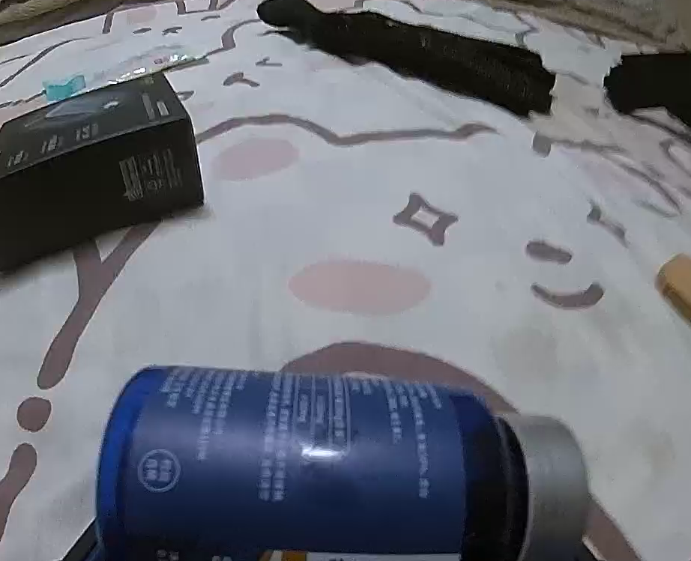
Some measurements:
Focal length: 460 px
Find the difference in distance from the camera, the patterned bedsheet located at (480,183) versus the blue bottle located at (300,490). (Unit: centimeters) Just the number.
16.0
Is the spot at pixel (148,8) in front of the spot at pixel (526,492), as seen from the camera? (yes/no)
no
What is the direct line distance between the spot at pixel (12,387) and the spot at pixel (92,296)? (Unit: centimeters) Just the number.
4.7
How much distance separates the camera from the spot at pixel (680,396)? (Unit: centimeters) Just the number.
13.8
